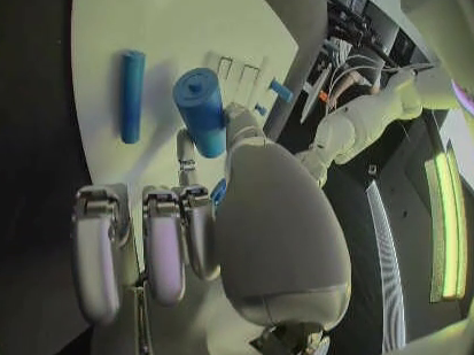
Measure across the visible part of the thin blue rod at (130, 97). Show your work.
Real size: about 5.0 cm
Edges: (127, 143), (134, 51)
Apparent size = sqrt((134 - 127)^2 + (143 - 51)^2) = 92 px
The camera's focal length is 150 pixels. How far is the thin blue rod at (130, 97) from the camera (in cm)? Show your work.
Depth = focal length * real size / apparent size = 150 * 5.0 / 92 = 8.2 cm
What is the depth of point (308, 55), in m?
0.394
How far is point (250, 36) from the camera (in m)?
0.158
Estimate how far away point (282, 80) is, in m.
0.327
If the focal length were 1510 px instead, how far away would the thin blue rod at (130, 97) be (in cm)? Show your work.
Depth = focal length * real size / apparent size = 1510 * 5.0 / 92 = 82.1 cm
